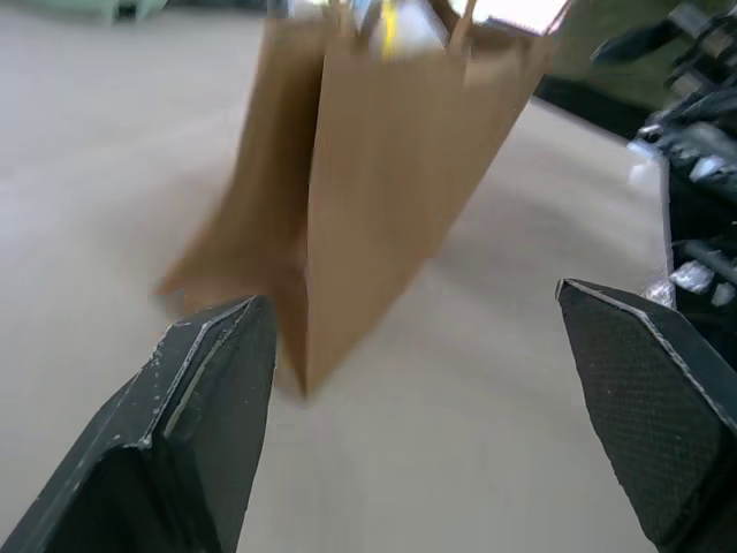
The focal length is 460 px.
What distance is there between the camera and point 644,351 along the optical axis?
0.07 metres

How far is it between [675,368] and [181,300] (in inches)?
7.78

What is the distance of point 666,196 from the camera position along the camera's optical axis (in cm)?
57.2

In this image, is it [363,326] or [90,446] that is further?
[363,326]

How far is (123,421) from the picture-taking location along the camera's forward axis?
0.06 meters

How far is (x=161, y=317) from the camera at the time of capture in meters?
0.20

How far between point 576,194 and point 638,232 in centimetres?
7.2

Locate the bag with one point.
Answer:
(380, 174)

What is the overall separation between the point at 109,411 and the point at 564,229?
408 millimetres

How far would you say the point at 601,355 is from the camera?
8.4 centimetres

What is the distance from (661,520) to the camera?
0.07 m

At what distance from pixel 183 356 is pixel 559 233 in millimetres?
385

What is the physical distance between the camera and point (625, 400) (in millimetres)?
75

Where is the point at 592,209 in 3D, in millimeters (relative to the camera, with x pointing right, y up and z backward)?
(228, 69, -464)

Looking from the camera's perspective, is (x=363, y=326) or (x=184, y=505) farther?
(x=363, y=326)

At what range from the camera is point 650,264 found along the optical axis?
1.346 ft

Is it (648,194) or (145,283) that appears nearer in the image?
(145,283)

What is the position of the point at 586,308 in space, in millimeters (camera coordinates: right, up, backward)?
(43, -7, -90)
